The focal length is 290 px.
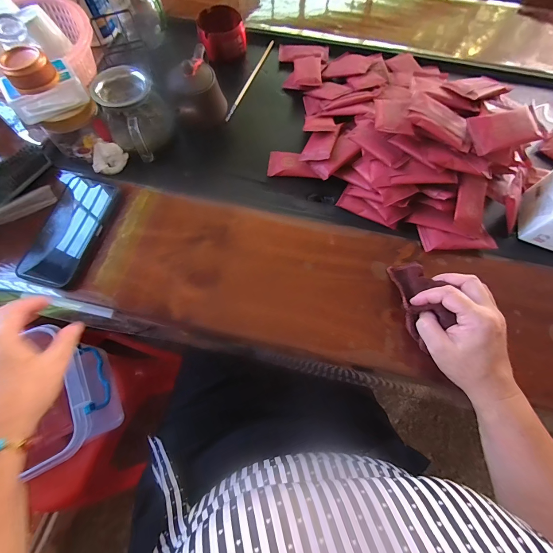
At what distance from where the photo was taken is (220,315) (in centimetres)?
36.1

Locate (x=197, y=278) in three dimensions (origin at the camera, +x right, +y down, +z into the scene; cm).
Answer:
(-10.4, 0.3, 38.0)

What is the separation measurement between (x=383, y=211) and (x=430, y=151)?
0.091 metres

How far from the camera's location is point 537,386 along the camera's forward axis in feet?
1.108

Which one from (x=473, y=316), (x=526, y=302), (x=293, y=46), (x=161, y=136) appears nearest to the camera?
(x=473, y=316)

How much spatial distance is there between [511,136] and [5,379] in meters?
0.583

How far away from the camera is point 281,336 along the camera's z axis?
1.162ft

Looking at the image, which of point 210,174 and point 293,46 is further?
point 293,46

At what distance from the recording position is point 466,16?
582 millimetres

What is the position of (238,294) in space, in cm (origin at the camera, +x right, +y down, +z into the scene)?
(-4.9, 2.4, 36.8)

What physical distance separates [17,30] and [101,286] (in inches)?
13.40

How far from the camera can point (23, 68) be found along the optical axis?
0.350 metres

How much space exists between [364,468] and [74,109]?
1.888 ft

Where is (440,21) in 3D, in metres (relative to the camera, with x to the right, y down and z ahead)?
(0.325, -0.504, 0.566)

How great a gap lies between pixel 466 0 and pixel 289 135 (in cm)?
46.6

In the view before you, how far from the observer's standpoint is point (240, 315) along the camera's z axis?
0.360m

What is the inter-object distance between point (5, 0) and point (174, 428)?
2.239ft

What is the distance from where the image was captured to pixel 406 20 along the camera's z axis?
22.24 inches

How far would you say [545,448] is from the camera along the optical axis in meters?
0.280

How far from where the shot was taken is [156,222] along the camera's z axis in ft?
1.354

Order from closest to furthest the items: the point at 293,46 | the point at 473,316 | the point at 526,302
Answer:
the point at 473,316
the point at 526,302
the point at 293,46

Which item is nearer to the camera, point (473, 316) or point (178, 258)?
point (473, 316)

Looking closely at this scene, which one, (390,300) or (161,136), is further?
(161,136)
